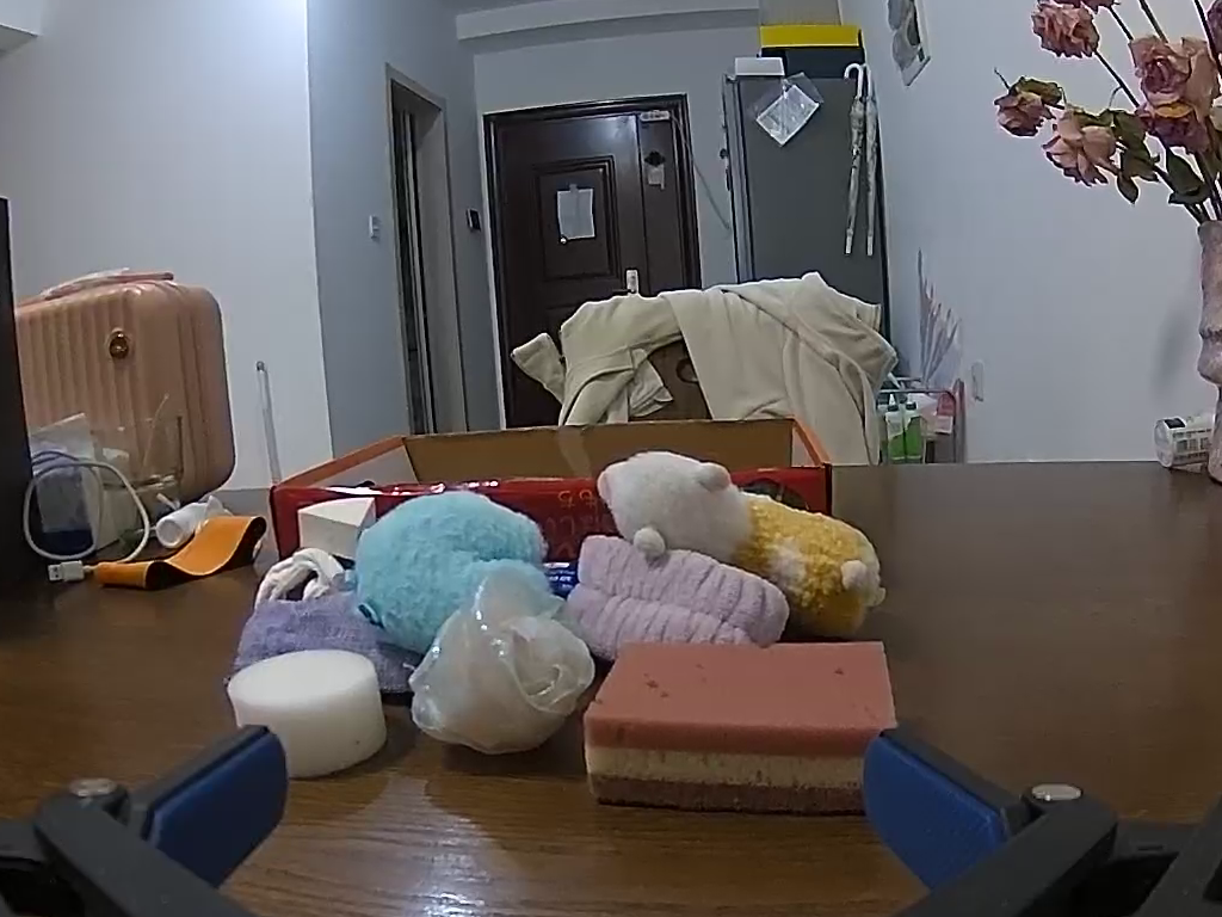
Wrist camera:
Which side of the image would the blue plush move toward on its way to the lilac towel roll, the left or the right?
right
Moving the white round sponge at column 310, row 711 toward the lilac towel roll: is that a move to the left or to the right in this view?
right
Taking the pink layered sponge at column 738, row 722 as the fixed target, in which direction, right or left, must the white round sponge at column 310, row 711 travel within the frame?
right
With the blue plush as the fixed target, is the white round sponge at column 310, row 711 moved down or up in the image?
up
